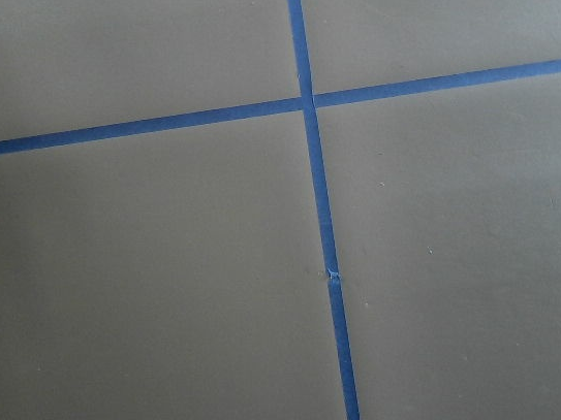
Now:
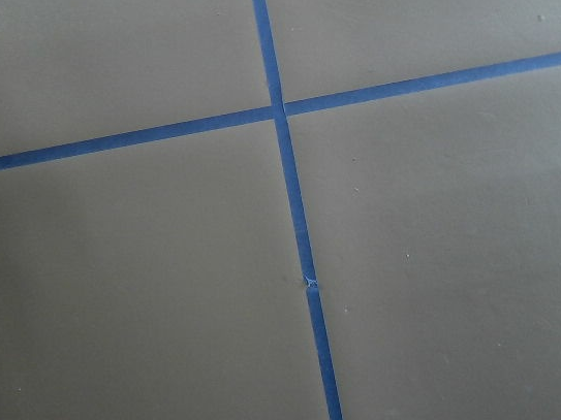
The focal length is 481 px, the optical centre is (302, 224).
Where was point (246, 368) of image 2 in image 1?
[264, 358]
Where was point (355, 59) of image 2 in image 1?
[387, 53]
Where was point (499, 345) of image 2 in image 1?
[518, 344]
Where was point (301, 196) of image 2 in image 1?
[326, 188]
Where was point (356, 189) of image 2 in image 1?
[382, 183]
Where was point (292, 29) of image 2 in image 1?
[325, 21]
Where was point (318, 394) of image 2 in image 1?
[335, 387]
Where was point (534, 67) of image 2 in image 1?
out of view
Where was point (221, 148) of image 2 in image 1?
[249, 137]
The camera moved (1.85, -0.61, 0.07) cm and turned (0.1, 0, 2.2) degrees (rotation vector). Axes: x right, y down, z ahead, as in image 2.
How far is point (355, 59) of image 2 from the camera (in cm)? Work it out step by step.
Match in image 1: (387, 53)
Lens distortion: small
With the camera's turn undone = (387, 53) rotated by (-0.1, 0, -2.2) degrees = (380, 51)
Disparity in x = 380 - 355 = 25 px
Pixels from centre = 380 - 302 = 78 px
Depth = (focal length * move right - pixels from centre * move ahead) / disparity = (481 * 1.85 - 78 * 0.07) / 25 = (889.85 - 5.46) / 25 = 884.39 / 25 = 35.4 cm
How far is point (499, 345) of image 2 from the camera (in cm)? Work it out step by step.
Match in image 1: (518, 344)
Lens distortion: small
With the camera's turn undone = (518, 344) rotated by (-0.1, 0, -2.2) degrees = (523, 337)
Disparity in x = 523 - 499 = 24 px
Pixels from centre = 523 - 302 = 221 px
Depth = (focal length * move right - pixels from centre * move ahead) / disparity = (481 * 1.85 - 221 * 0.07) / 24 = (889.85 - 15.47) / 24 = 874.38 / 24 = 36.4 cm
